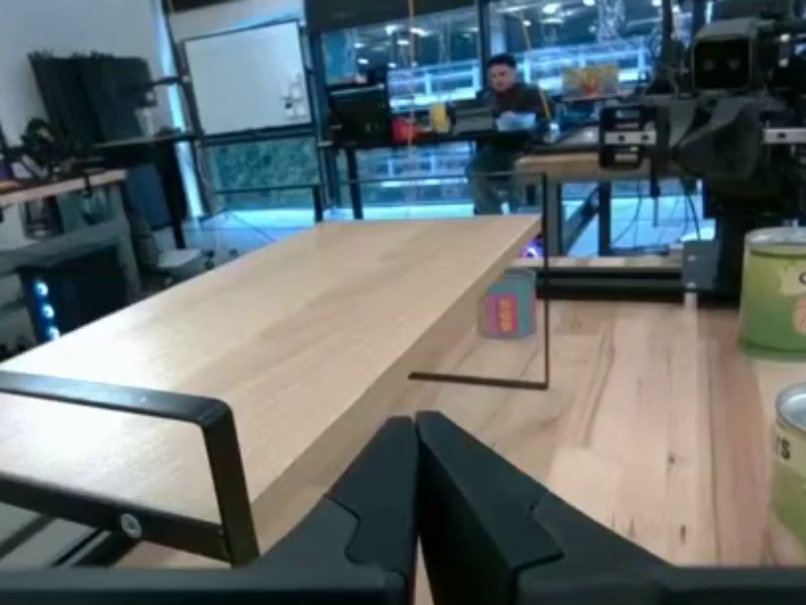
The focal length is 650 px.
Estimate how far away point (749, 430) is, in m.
0.449
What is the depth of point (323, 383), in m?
0.248
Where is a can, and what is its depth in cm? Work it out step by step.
Pixel: (793, 253)
Opposite edges: (783, 354), (794, 227)
Size in the image = sqrt((794 - 783)^2 + (354 - 227)^2) = 127 px
Actual size ≈ 10.7 cm
Depth = focal length * actual size / size in the image = 650 * 10.7 / 127 = 54.8 cm
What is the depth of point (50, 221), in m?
3.631
